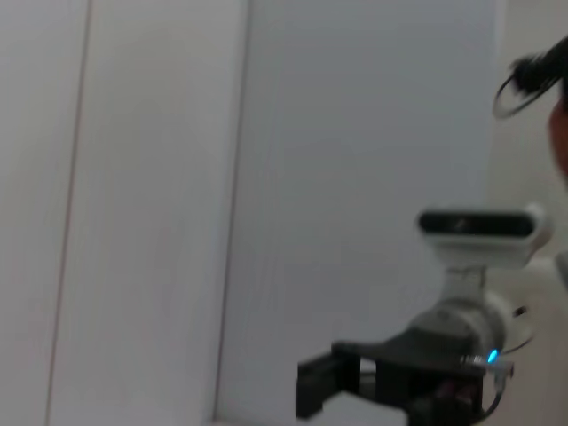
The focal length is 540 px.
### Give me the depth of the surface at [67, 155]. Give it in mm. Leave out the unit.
498

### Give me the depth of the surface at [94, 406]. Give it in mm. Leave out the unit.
566

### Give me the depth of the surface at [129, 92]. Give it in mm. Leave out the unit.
576

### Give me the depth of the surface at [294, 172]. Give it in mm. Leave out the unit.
809

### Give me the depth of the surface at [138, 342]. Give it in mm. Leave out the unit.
628

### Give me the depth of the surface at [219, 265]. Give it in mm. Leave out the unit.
802

